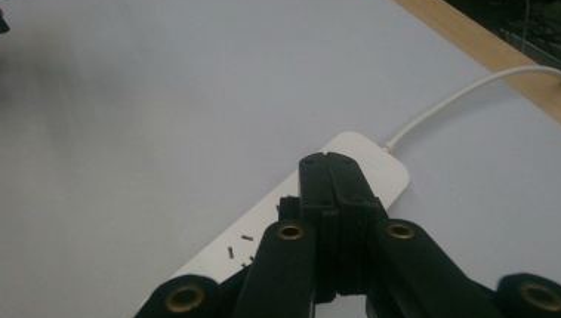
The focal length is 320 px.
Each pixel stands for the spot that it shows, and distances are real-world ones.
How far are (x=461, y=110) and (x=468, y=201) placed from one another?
10.7cm

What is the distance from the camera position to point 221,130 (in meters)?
0.299

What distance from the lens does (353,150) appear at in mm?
251

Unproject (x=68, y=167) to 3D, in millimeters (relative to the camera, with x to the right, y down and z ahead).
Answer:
(-176, 7, 271)

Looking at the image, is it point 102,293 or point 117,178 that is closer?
point 102,293

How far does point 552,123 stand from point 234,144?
31.8 centimetres

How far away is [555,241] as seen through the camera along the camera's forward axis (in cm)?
24.6

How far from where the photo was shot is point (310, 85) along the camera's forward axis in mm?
336

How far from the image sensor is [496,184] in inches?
10.80

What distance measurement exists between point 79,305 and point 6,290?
0.050 metres

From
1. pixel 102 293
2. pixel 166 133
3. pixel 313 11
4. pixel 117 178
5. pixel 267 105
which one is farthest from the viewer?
pixel 313 11

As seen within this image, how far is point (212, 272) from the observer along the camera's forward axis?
0.196 meters

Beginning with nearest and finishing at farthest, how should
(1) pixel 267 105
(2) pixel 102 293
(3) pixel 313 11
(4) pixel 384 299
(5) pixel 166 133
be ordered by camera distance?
(4) pixel 384 299 → (2) pixel 102 293 → (5) pixel 166 133 → (1) pixel 267 105 → (3) pixel 313 11

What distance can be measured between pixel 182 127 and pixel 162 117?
24 mm

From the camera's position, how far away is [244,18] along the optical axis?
1.313 ft

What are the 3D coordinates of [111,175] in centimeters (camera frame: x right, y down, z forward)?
(-13.9, 1.3, 26.8)

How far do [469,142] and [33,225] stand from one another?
0.373m

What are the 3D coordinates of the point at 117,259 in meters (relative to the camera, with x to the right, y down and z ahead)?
(-0.115, 0.071, 0.229)

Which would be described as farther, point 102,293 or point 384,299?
point 102,293

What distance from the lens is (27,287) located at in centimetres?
21.7

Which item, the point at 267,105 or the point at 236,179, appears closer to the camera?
the point at 236,179

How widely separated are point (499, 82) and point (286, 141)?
0.824 ft

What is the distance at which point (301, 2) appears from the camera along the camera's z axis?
1.397ft
